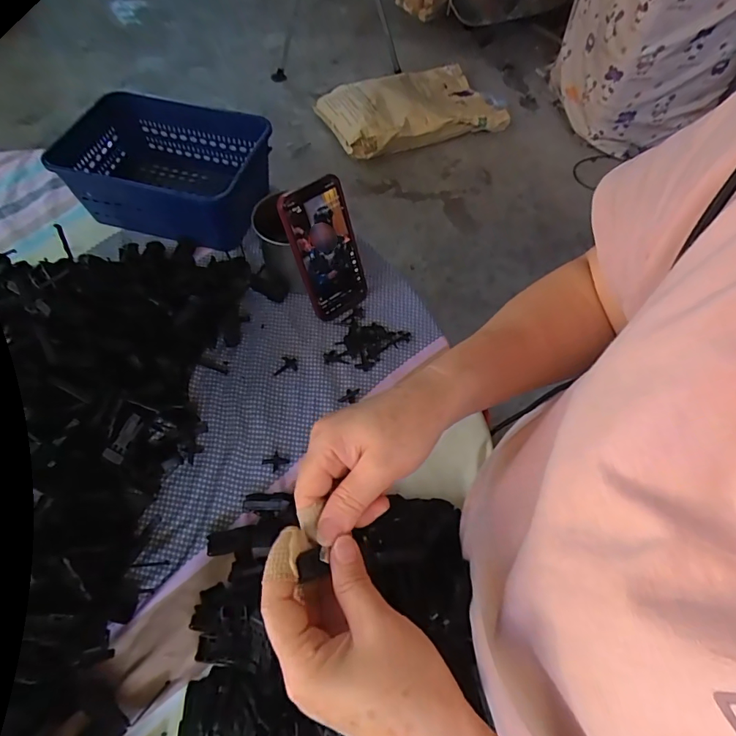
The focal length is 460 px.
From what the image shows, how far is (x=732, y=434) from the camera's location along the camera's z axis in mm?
163

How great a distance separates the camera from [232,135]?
668 mm

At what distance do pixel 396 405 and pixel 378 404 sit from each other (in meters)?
0.011

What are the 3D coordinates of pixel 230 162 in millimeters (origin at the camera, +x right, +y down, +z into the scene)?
(-210, -314, 708)

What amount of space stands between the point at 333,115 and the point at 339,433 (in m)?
2.132

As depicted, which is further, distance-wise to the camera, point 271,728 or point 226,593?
point 226,593

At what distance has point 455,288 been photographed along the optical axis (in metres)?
1.652

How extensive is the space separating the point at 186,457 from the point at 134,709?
0.214 metres

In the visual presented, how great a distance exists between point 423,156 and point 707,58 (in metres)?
1.162

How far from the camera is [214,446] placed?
50.1cm

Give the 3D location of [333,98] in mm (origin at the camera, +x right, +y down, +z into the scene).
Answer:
(-154, -1223, 2108)

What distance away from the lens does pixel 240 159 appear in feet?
2.302

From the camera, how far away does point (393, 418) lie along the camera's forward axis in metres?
0.258

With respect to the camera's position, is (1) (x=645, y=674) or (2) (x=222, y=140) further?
(2) (x=222, y=140)

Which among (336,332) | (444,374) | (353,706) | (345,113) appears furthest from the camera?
(345,113)

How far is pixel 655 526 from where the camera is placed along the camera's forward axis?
0.167 meters

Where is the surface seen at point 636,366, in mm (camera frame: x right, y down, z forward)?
(114, 0, 196)

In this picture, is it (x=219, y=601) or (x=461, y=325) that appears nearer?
(x=219, y=601)

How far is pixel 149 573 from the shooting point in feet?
1.415

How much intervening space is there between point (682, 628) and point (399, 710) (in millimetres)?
119

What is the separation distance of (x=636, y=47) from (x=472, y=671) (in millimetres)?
2284

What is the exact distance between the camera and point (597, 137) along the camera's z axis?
83.72 inches

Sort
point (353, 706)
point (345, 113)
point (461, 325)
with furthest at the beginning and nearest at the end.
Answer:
point (345, 113), point (461, 325), point (353, 706)
